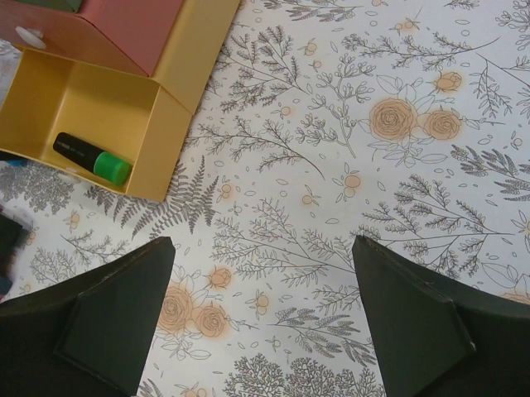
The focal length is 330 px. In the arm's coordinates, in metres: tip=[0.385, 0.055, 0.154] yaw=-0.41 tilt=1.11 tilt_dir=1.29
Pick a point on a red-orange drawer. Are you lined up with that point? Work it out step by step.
Red-orange drawer: at (120, 35)
Where the gripper would land, going straight down: (305, 259)
Offset right in the picture ≈ -0.107 m
Offset up in the picture ≈ 0.148 m
Picture right, in the arm's axes = (cos(yaw), sin(yaw)) = (cos(-0.41), sin(-0.41)) = (0.917, -0.399)
Picture up, in the arm's axes = (-sin(yaw), cos(yaw)) = (0.399, 0.917)
Move = offset right × picture right + offset up × picture up = -0.107 × (0.917, -0.399) + 0.148 × (0.399, 0.917) = (-0.039, 0.178) m
New position = tip + move = (0.385, 0.055) + (-0.039, 0.178) = (0.346, 0.233) m
Length of the move = √((-0.039)² + 0.178²) = 0.182 m
Lined up (within 0.02 m)? 0.182 ≥ 0.02, so no
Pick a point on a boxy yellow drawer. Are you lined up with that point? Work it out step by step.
Boxy yellow drawer: at (124, 113)
Where the gripper would land, going straight down: (305, 259)
Offset right in the picture ≈ -0.196 m
Offset up in the picture ≈ 0.161 m
Picture right, in the arm's axes = (cos(yaw), sin(yaw)) = (cos(-0.41), sin(-0.41)) = (0.917, -0.399)
Picture up, in the arm's axes = (-sin(yaw), cos(yaw)) = (0.399, 0.917)
Move = offset right × picture right + offset up × picture up = -0.196 × (0.917, -0.399) + 0.161 × (0.399, 0.917) = (-0.115, 0.226) m
New position = tip + move = (0.385, 0.055) + (-0.115, 0.226) = (0.270, 0.281) m
Length of the move = √((-0.115)² + 0.226²) = 0.254 m
Lined up (within 0.02 m)? 0.254 ≥ 0.02, so no
